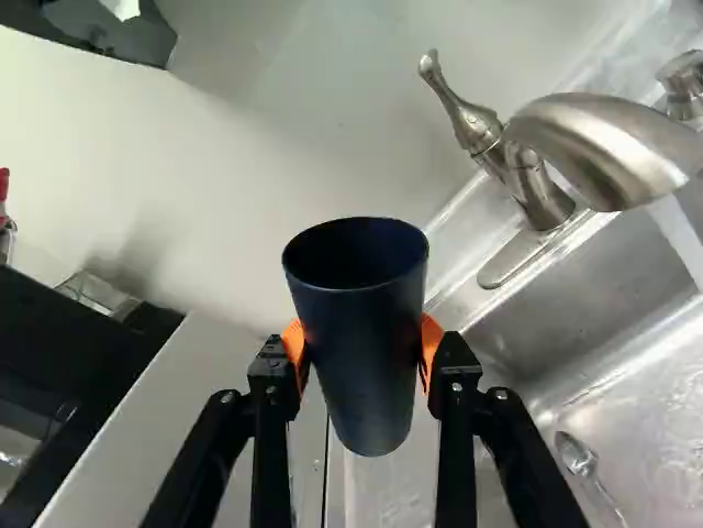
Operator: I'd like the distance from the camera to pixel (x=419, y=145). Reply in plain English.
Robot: The camera sees pixel (x=419, y=145) at a depth of 16 inches.
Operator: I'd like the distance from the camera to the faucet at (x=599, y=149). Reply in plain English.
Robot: The camera sees the faucet at (x=599, y=149) at a depth of 5 inches.
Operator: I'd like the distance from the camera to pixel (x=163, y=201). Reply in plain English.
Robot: The camera sees pixel (x=163, y=201) at a depth of 17 inches.
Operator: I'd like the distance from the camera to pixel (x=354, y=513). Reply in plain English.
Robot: The camera sees pixel (x=354, y=513) at a depth of 14 inches.
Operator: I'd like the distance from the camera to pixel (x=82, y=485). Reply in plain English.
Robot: The camera sees pixel (x=82, y=485) at a depth of 9 inches.
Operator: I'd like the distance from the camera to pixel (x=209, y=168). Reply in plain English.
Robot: The camera sees pixel (x=209, y=168) at a depth of 16 inches.
